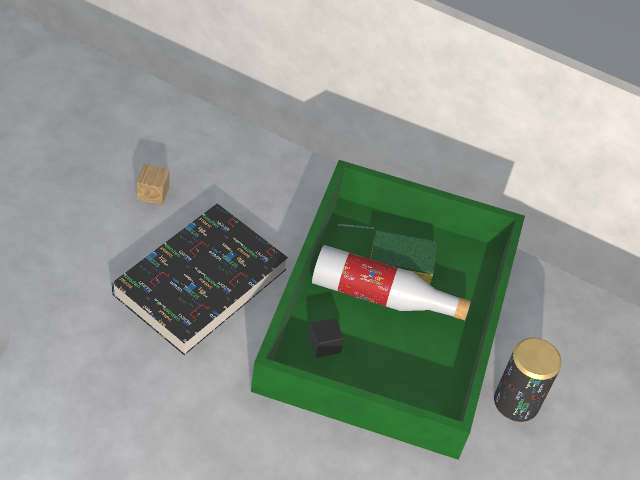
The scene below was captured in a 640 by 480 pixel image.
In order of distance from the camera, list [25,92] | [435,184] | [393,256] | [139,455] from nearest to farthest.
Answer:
[139,455] < [393,256] < [25,92] < [435,184]

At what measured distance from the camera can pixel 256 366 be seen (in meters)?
1.497

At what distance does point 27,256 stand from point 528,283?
761 millimetres

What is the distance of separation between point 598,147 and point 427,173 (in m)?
0.345

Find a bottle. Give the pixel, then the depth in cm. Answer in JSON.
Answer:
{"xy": [382, 284], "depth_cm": 162.1}

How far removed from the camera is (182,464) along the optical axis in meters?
1.471

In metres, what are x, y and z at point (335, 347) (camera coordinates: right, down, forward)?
(0.022, 0.153, 1.585)

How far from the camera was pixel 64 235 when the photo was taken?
1.686 metres

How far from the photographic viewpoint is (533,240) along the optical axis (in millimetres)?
2004

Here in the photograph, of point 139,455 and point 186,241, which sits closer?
point 139,455

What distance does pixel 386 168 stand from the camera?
2.066 m

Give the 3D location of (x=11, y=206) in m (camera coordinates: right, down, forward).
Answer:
(-0.473, -0.051, 1.710)

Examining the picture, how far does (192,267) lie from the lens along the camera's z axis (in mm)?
1635

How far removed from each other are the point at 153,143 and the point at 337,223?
335 mm

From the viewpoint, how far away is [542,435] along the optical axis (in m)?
1.557

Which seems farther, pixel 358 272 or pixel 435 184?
pixel 435 184

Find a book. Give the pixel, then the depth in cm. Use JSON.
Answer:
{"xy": [199, 278], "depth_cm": 162.4}

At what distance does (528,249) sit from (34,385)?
937 millimetres

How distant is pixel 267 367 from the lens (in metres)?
1.491
